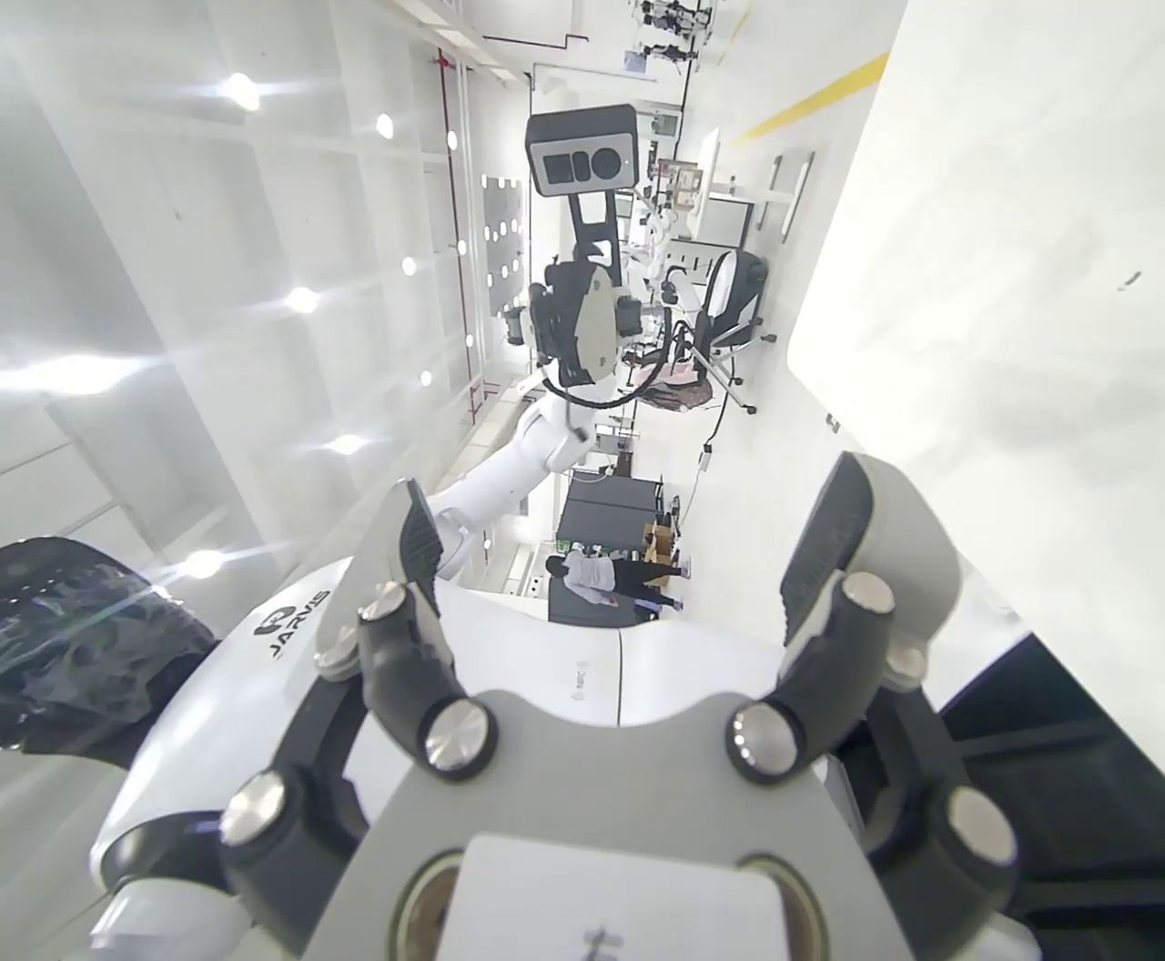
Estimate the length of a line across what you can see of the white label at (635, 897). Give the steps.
Real size ≈ 3.5 cm
Edge pixels: (453, 897), (779, 897)
Apparent size = 779 - 453 = 326 px
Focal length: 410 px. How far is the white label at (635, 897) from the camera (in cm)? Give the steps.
Depth = focal length · real size / apparent size = 410 · 3.5 / 326 = 4.4 cm
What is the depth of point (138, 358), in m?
3.411
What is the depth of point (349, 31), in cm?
474.1
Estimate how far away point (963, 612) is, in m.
0.699
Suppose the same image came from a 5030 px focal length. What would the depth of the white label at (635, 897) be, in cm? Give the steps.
Depth = focal length · real size / apparent size = 5030 · 3.5 / 326 = 54.0 cm
